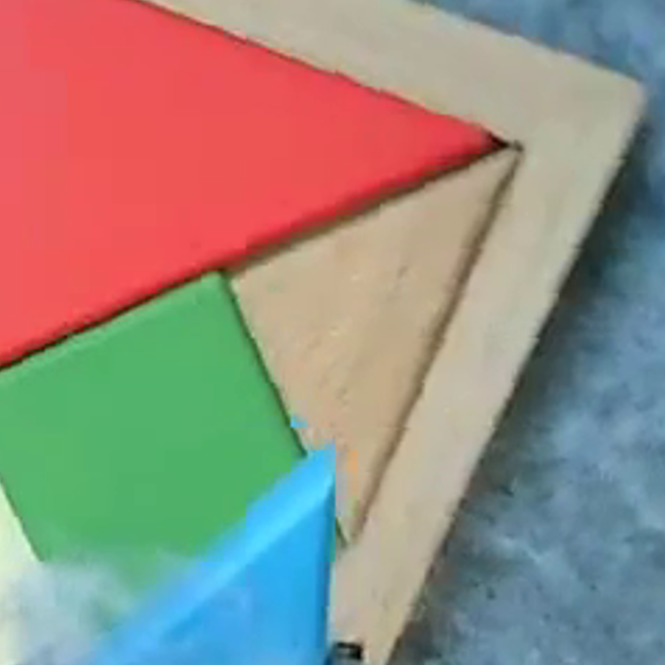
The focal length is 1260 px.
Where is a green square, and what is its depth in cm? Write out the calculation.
Position in the image: (127, 428)
Opposite edges: (8, 505), (275, 383)
Size in the image = √((275 - 8)² + (505 - 383)²) = 294 px
True size ≈ 3.7 cm
Distance = focal length × true size / size in the image = 1260 × 3.7 / 294 = 15.9 cm
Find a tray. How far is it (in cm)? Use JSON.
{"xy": [571, 132], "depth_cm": 13.7}
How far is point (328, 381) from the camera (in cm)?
14.6
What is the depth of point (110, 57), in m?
0.14
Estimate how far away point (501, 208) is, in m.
0.14
